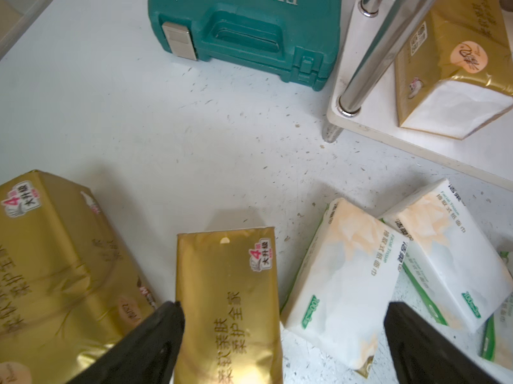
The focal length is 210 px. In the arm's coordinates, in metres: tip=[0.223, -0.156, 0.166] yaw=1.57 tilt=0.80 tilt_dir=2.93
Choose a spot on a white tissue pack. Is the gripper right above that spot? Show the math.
White tissue pack: pixel (336, 306)
Where the gripper would land: (263, 290)
Gap right in the image ≈ 0.070 m
Gap up in the image ≈ -0.016 m
Image right, in the arm's axes = (cos(yaw), sin(yaw)) = (cos(1.57), sin(1.57)) = (0.001, 1.000)
Image up, in the arm's axes = (-sin(yaw), cos(yaw)) = (-1.000, 0.001)
Move = gap right * image right + gap up * image up = 0.070 * (0.001, 1.000) + (-0.016) * (-1.000, 0.001) = (0.016, 0.070) m
Target = tip + move = (0.223, -0.156) + (0.016, 0.070) = (0.239, -0.086) m
Length of the move = sqrt(0.016^2 + 0.070^2) = 0.072 m
Lined up (within 0.02 m)? 0.072 >= 0.02, so no
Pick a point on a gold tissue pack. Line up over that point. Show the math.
Gold tissue pack: pixel (64, 296)
Where the gripper would land: (263, 290)
Gap right in the image ≈ -0.140 m
Gap up in the image ≈ -0.001 m
Image right, in the arm's axes = (cos(yaw), sin(yaw)) = (cos(1.57), sin(1.57)) = (0.001, 1.000)
Image up, in the arm's axes = (-sin(yaw), cos(yaw)) = (-1.000, 0.001)
Move = gap right * image right + gap up * image up = -0.140 * (0.001, 1.000) + (-0.001) * (-1.000, 0.001) = (0.001, -0.140) m
Target = tip + move = (0.223, -0.156) + (0.001, -0.140) = (0.224, -0.296) m
Length of the move = sqrt(0.001^2 + (-0.140)^2) = 0.140 m
Lined up already (within 0.02 m)? 0.140 >= 0.02, so no
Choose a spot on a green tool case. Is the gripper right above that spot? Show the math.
Green tool case: pixel (276, 36)
Where the gripper would land: (263, 290)
Gap right in the image ≈ 0.012 m
Gap up in the image ≈ 0.292 m
Image right, in the arm's axes = (cos(yaw), sin(yaw)) = (cos(1.57), sin(1.57)) = (0.001, 1.000)
Image up, in the arm's axes = (-sin(yaw), cos(yaw)) = (-1.000, 0.001)
Move = gap right * image right + gap up * image up = 0.012 * (0.001, 1.000) + 0.292 * (-1.000, 0.001) = (-0.292, 0.012) m
Target = tip + move = (0.223, -0.156) + (-0.292, 0.012) = (-0.069, -0.144) m
Length of the move = sqrt((-0.292)^2 + 0.012^2) = 0.292 m
Lined up (within 0.02 m)? 0.292 >= 0.02, so no
